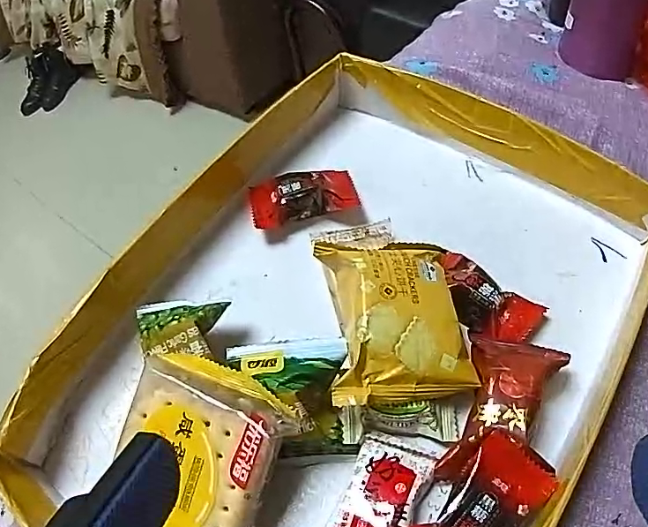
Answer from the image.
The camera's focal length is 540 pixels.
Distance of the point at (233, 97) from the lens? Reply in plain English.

In this image, the depth of the point at (233, 97) is roughly 1497 millimeters.

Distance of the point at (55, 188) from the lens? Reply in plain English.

In this image, the depth of the point at (55, 188) is roughly 1526 millimeters.

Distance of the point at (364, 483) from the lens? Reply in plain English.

In this image, the depth of the point at (364, 483) is roughly 216 millimeters.

